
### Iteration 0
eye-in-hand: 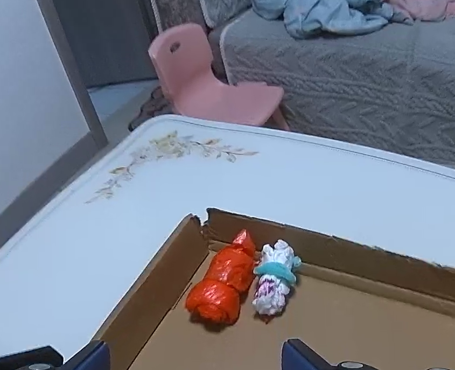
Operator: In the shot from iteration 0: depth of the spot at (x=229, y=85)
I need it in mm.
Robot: 1301
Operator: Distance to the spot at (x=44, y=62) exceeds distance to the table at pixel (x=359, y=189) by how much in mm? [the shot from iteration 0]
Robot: 896

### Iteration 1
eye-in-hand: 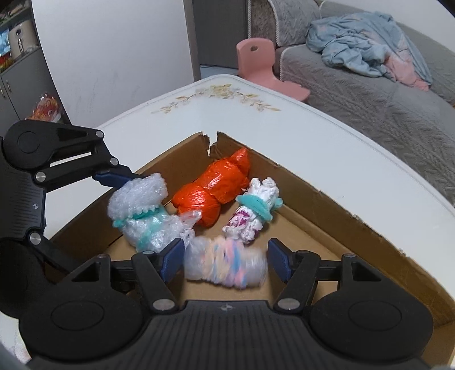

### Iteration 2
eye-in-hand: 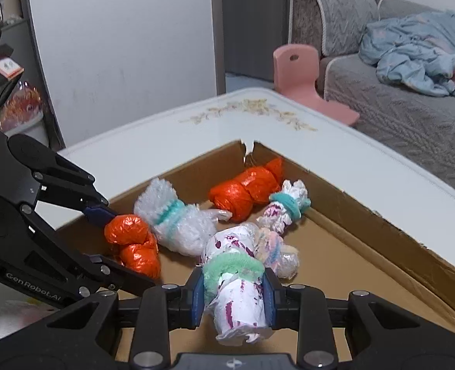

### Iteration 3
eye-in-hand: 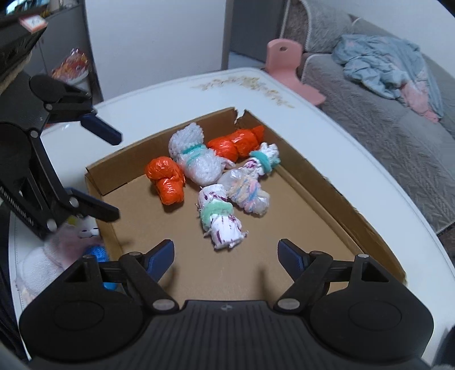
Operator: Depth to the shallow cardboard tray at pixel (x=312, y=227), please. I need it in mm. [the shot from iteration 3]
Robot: 237
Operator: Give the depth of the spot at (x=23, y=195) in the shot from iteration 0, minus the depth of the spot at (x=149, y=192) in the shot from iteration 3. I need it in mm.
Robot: 1075
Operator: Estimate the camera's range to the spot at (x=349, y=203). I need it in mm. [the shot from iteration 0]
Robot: 415
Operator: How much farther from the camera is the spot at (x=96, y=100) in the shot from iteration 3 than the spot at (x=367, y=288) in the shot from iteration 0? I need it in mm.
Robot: 744
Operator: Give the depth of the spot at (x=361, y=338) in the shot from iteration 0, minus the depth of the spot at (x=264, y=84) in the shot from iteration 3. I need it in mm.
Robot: -173
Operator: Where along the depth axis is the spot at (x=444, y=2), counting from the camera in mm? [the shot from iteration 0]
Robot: 1121
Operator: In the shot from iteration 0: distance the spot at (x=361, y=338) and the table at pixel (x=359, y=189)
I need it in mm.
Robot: 191
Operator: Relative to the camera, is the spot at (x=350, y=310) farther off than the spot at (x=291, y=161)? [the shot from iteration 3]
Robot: no
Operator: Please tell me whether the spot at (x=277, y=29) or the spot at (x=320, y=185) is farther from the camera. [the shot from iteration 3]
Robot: spot at (x=277, y=29)
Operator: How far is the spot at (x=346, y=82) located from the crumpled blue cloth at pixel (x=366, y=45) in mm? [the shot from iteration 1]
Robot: 275
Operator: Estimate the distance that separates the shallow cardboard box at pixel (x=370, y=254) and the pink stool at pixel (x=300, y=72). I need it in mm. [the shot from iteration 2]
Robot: 1016
